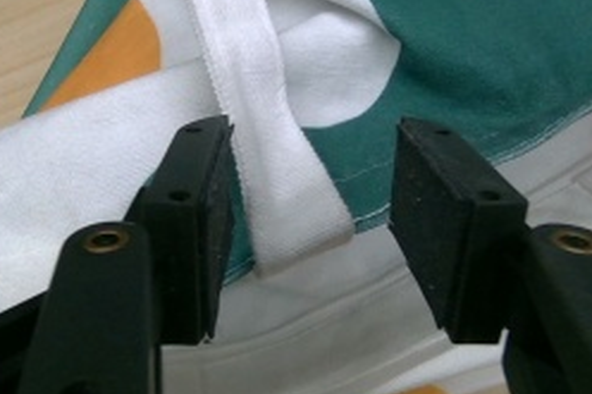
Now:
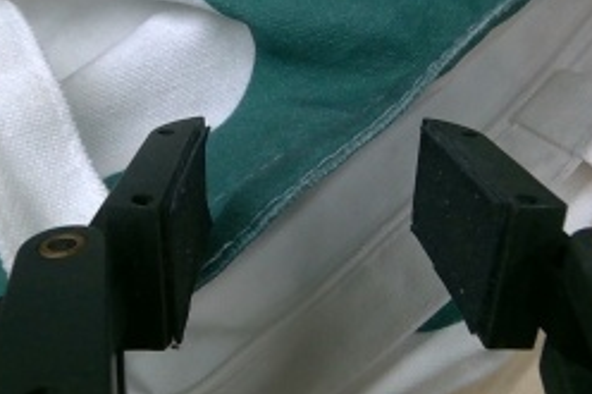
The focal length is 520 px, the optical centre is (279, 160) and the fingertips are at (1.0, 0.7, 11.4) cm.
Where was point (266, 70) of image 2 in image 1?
[398, 84]
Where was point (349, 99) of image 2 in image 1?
[460, 128]
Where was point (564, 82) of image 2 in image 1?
out of view
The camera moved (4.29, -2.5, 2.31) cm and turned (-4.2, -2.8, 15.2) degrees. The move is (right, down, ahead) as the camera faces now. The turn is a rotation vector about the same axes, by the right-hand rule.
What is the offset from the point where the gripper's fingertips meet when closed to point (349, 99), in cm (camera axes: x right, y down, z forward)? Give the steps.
Match in image 1: (460, 128)
Lens distortion: small
Corrected for the turn = (460, 128) rotated by (4.2, 2.8, -15.2) degrees = (470, 38)
Shift in x = 470 − 349 = 121 px
Pixels from centre = 470 − 279 = 191 px
Depth = (focal length × move right − pixels from centre × move ahead) / shift = (520 × 4.29 − 191 × 2.31) / 121 = (2230.8 − 441.21) / 121 = 1789.59 / 121 = 14.8 cm
Right of the camera = (x − centre x) × depth / focal length = (349 − 279) × 14.8 / 520 = 2.0 cm
Down from the camera = (y − centre y) × depth / focal length = (99 − 160) × 14.8 / 520 = -1.7 cm
Offset = (right, down, depth) − fingertips = (2.0, -1.7, 14.8) − (1.0, 0.7, 11.4) = (1.0, -2.4, 3.4) cm
Between the fingers? no
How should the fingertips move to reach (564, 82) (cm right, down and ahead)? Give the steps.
Match in image 1: out of view, so can't triangulate
Estimated depth ≈ 16.5 cm
Right of the camera = (x − centre x) × depth / focal length = (564 − 279) × 16.5 / 520 = 9.0 cm
Down from the camera = (y − centre y) × depth / focal length = (82 − 160) × 16.5 / 520 = -2.5 cm
Offset = (right, down, depth) − fingertips = (9.0, -2.5, 16.5) − (1.0, 0.7, 11.4) = (8.0, -3.2, 5.1) cm
Between the fingers? no
